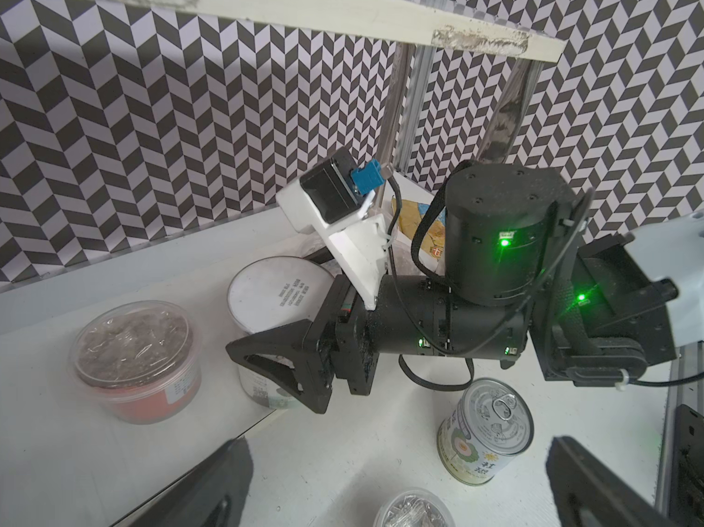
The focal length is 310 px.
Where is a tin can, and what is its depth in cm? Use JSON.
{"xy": [486, 433], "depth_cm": 29.4}
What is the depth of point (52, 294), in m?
0.385
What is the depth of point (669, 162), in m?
0.525
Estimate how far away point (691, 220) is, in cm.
18.5
